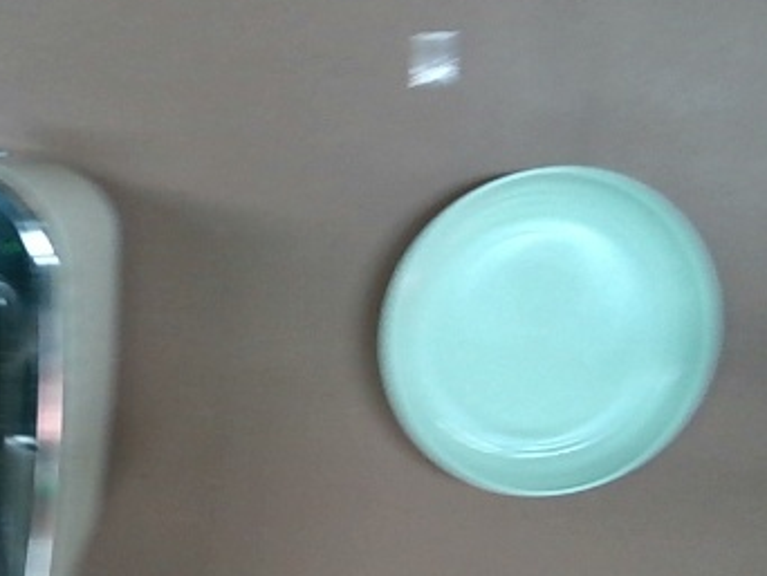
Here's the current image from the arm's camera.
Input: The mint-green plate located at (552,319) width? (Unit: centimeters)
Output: 20.6
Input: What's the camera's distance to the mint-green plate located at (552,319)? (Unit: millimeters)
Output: 526
